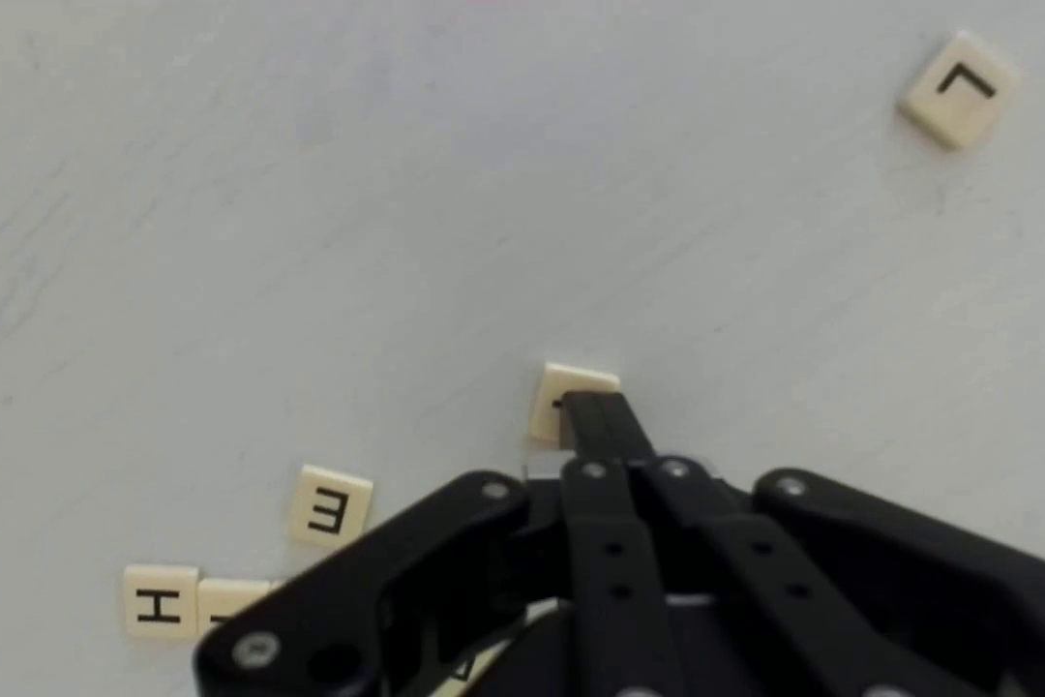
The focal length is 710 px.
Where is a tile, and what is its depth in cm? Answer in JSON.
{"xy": [958, 98], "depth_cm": 15.9}
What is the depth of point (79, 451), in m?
0.180
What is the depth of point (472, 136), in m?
0.164
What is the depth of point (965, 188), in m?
0.165
